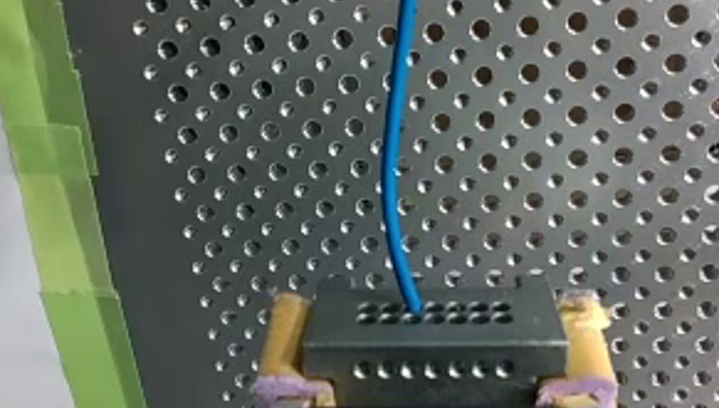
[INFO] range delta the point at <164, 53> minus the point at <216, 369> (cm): -7
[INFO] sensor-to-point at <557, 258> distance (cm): 34
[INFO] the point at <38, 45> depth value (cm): 34
